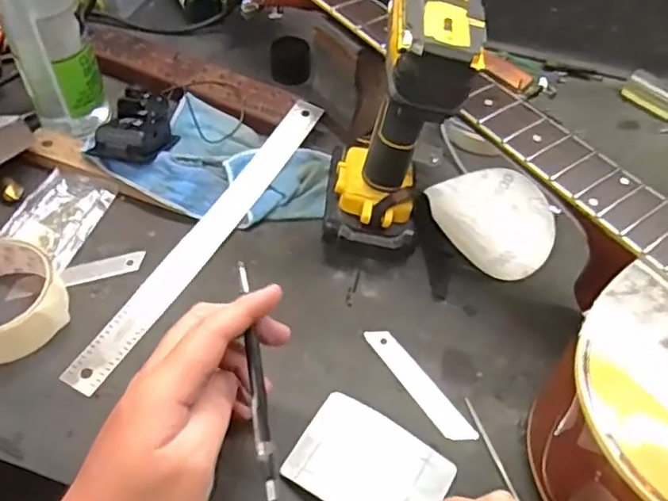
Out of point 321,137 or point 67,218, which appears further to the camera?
point 321,137

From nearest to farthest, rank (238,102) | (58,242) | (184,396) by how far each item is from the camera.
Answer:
(184,396), (58,242), (238,102)

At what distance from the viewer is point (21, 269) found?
1.573 feet

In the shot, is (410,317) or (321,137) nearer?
(410,317)

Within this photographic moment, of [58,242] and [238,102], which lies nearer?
[58,242]

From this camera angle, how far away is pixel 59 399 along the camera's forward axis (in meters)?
0.421

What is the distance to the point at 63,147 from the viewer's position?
0.559 metres

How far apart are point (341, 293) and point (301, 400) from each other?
96 mm

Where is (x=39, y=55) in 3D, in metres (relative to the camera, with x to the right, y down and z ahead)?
(-0.246, -0.163, 0.515)

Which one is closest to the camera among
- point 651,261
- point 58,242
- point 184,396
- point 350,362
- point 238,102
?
point 184,396

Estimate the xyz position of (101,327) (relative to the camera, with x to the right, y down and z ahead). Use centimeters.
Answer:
(-17.1, 5.7, 45.5)

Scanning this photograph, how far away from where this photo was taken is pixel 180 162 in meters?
0.552

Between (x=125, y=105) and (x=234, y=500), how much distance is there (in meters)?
0.359

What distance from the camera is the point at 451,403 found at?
435 millimetres

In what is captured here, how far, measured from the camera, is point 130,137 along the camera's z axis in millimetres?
530

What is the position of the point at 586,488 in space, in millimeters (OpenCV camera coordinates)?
(156, 147, 381)

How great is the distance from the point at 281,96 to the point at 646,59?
1.475 ft

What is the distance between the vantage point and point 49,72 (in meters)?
0.523

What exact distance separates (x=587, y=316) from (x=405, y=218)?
17.4 cm

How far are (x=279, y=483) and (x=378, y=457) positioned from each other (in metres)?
0.066

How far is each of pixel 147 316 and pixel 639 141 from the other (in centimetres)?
50.4

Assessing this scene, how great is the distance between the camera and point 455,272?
507 millimetres

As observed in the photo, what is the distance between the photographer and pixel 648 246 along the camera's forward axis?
14.93 inches
